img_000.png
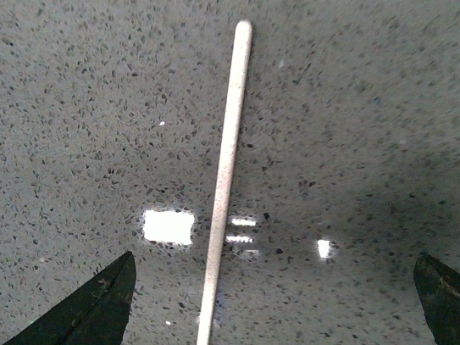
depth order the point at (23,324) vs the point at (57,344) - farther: the point at (23,324)
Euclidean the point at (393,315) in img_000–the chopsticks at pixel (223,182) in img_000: 10.2 cm
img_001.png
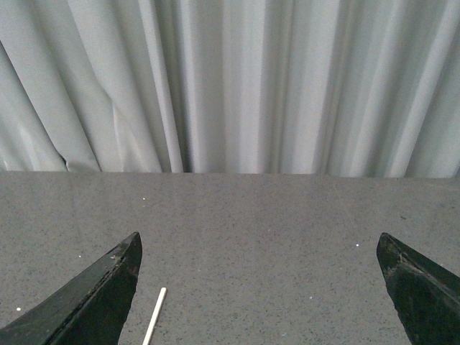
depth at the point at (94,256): 46.7 cm
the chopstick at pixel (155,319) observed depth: 37.1 cm
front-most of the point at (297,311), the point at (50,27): the point at (297,311)
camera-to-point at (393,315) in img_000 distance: 15.2 cm
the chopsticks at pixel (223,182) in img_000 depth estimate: 15.5 cm
